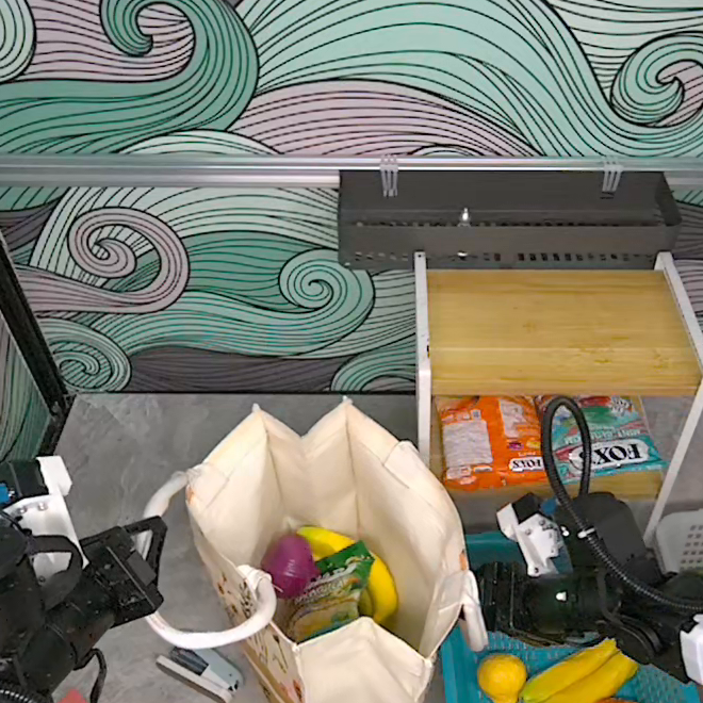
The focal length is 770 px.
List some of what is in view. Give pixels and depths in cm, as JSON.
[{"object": "white wooden two-tier shelf", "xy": [484, 333], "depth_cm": 82.2}, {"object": "yellow lemon", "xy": [503, 677], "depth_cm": 88.4}]
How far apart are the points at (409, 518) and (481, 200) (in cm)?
42.5
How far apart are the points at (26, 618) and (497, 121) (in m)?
0.77
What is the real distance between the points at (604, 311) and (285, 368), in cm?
55.0
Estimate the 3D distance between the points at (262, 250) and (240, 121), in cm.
18.3
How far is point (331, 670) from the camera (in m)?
0.67
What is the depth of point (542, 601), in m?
0.73
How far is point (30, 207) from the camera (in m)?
1.02
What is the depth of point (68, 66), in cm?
87.4
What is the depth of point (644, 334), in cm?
83.3
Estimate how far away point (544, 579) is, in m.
0.75
